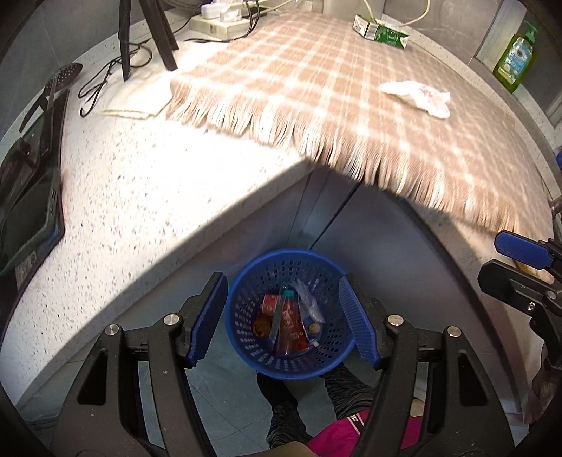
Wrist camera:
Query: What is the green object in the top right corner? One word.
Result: Bottle
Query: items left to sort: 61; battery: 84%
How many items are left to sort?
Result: There are 61 items left to sort.
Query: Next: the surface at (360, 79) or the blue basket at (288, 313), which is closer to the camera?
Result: surface at (360, 79)
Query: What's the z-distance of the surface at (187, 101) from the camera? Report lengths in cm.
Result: 16.1
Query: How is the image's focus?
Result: Mostly sharp
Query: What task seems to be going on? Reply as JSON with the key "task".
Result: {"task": "clearing items off a counter into a basket"}
